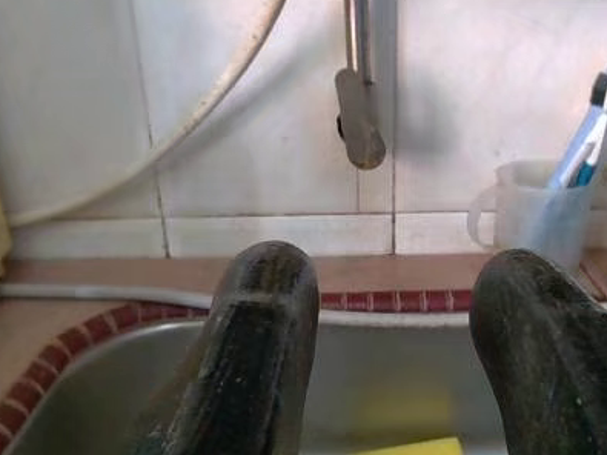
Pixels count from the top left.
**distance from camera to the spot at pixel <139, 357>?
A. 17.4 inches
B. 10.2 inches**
A.

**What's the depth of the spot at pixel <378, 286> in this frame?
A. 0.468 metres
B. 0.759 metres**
A.

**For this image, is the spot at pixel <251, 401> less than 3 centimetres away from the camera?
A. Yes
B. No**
B.

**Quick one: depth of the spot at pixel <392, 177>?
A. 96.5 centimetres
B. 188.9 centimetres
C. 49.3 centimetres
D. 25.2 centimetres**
C.

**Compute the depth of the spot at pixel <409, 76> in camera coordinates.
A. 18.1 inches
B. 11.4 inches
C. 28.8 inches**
A.

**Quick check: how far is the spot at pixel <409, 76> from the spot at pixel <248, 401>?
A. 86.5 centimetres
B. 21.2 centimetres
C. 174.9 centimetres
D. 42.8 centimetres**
D.

